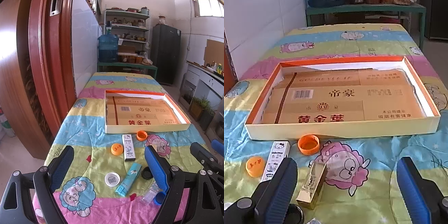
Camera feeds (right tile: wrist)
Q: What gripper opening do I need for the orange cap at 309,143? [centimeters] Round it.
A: 3 centimeters.
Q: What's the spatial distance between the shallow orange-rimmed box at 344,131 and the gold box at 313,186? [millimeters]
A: 98 millimeters.
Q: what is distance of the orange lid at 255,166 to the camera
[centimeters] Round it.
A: 25 centimeters.
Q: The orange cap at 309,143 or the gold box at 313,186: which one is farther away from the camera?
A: The orange cap.
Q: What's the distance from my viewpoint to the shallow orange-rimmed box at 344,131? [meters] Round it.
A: 0.30 meters.
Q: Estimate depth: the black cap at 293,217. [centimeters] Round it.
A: 20 centimeters.
